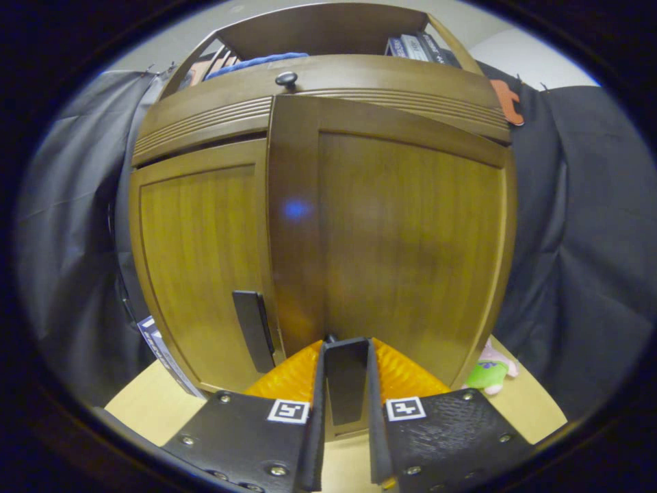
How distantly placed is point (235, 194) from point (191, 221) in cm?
7.3

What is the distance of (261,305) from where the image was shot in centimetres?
22.9

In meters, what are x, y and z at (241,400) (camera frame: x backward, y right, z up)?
(-0.065, -0.038, -0.072)

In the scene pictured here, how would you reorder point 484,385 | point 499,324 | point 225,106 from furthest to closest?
1. point 499,324
2. point 484,385
3. point 225,106

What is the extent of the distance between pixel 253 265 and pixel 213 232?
0.211 feet

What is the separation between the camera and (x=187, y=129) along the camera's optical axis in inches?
7.30

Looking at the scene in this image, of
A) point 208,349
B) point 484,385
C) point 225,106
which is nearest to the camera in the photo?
point 225,106

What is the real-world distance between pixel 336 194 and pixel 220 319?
9.59 inches

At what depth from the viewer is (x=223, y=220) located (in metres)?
0.223

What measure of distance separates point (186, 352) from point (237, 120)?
1.359 feet

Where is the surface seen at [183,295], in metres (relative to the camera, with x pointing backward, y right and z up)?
(-0.255, -0.208, -0.076)

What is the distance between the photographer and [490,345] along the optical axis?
1.575 ft

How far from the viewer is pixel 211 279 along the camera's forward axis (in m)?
0.244

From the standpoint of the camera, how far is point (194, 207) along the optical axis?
0.724 feet

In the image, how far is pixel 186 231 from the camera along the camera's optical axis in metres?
0.229

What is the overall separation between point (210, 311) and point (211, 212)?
0.150 meters

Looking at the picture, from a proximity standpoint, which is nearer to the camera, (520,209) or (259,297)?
(259,297)

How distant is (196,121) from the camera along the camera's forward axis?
0.602 ft

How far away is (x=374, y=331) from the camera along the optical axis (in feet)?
0.602

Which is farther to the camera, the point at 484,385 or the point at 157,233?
the point at 484,385

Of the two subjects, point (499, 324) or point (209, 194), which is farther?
point (499, 324)

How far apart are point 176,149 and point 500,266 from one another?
41.7 centimetres

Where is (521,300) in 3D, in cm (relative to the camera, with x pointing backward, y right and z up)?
(-61.9, 79.8, -25.3)
